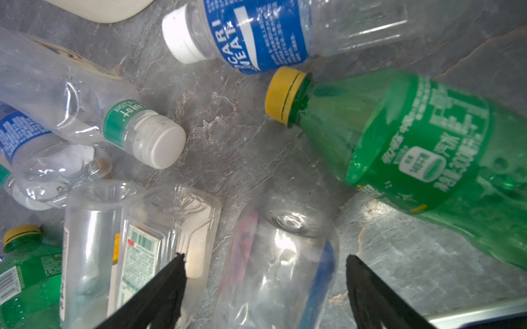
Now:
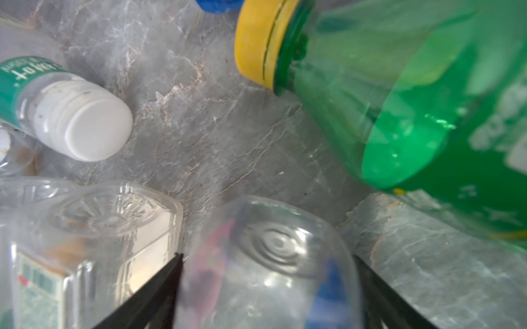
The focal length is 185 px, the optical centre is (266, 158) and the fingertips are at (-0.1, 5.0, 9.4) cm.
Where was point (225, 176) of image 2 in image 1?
[252, 180]
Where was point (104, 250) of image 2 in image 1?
[180, 225]
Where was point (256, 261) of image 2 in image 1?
[276, 227]
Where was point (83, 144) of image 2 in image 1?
[159, 158]
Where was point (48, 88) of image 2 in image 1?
[142, 121]
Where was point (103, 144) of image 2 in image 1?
[169, 157]
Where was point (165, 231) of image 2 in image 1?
[208, 220]
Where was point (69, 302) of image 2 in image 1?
[161, 255]
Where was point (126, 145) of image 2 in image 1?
[179, 157]
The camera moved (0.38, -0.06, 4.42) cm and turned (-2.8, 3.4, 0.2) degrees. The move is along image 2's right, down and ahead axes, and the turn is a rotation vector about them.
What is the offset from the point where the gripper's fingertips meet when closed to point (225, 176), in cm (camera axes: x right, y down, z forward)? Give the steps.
Match in image 1: (252, 180)
Lens distortion: small
Corrected for the turn = (252, 180) rotated by (2.8, -3.4, -0.2) degrees = (241, 171)
Shift in x = 241 - 225 = 16 px
Pixels from centre = 241 - 266 = -25 px
Depth = (focal length * move right - pixels from centre * move ahead) / shift = (185 * 0.38 - (-25) * 4.42) / 16 = (70.3 - (-110.5)) / 16 = 180.8 / 16 = 11.3 cm
Right of the camera = (x - centre x) * depth / focal length = (225 - 266) * 11.3 / 185 = -2.5 cm
Down from the camera = (y - centre y) * depth / focal length = (176 - 158) * 11.3 / 185 = 1.1 cm
Offset = (right, down, depth) - fingertips = (-2.5, 1.1, 11.3) - (-0.1, 5.0, 9.4) = (-2.4, -3.9, 1.9) cm
Between the fingers? no
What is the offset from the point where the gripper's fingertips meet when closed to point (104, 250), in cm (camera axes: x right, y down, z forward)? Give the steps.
Match in image 1: (180, 225)
Lens distortion: small
Corrected for the turn = (180, 225) rotated by (2.8, -3.4, -0.2) degrees = (168, 217)
Shift in x = 168 - 104 = 64 px
Pixels from centre = 168 - 266 = -98 px
Depth = (focal length * move right - pixels from centre * move ahead) / shift = (185 * 0.38 - (-98) * 4.42) / 64 = (70.3 - (-433.16)) / 64 = 503.46 / 64 = 7.9 cm
Right of the camera: about -6.9 cm
Down from the camera: about 3.7 cm
Offset = (right, down, depth) - fingertips = (-6.9, 3.7, 7.9) - (-0.1, 5.0, 9.4) = (-6.8, -1.3, -1.5) cm
Between the fingers? no
